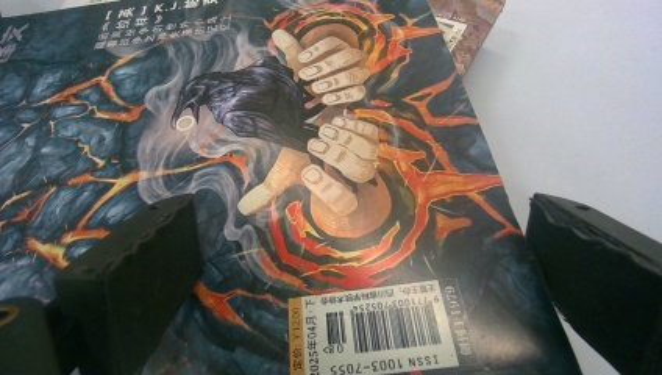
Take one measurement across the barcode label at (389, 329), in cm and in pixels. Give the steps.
Physical size ≈ 4.0 cm
Endpoints: (289, 340), (463, 321)
Size in pixels = sqrt((463 - 289)^2 + (340 - 321)^2) = 175 px
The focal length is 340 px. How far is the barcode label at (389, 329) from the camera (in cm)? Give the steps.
Distance from the camera = focal length * physical size / size in pixels = 340 * 4.0 / 175 = 7.8 cm
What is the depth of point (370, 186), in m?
0.093
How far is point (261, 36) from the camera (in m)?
0.137
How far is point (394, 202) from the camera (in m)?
0.091
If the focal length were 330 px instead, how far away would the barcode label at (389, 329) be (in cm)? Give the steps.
Distance from the camera = focal length * physical size / size in pixels = 330 * 4.0 / 175 = 7.5 cm
